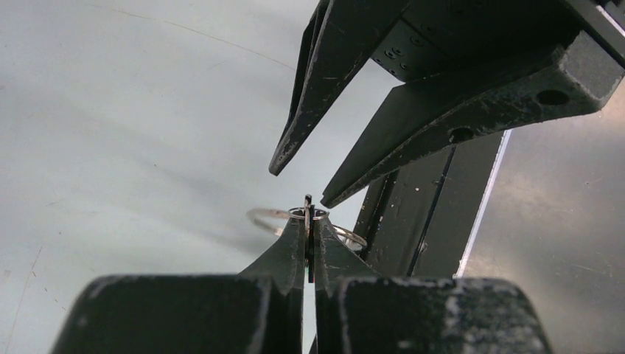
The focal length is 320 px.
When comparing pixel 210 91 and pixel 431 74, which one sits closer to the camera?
pixel 431 74

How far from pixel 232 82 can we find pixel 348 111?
0.14 meters

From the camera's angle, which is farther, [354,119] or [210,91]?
[354,119]

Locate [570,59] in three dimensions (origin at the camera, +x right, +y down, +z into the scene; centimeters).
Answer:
(6.6, -3.0, 8.1)

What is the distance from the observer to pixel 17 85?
0.32 metres

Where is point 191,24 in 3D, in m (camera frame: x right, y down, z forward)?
(-0.137, -0.170, 0.350)

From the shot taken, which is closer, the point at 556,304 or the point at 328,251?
the point at 328,251

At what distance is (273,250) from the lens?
0.09 meters

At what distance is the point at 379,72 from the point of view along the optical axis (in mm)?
387

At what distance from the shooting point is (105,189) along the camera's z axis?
1.102ft

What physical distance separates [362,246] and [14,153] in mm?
385

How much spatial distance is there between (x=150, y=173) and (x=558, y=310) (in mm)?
547

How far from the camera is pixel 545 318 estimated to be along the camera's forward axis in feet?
1.38

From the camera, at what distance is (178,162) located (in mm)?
348

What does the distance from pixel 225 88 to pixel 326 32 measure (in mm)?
279

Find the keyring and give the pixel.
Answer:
[267, 215]

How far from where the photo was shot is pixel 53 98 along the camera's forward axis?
328 mm

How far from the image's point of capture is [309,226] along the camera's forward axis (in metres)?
0.12
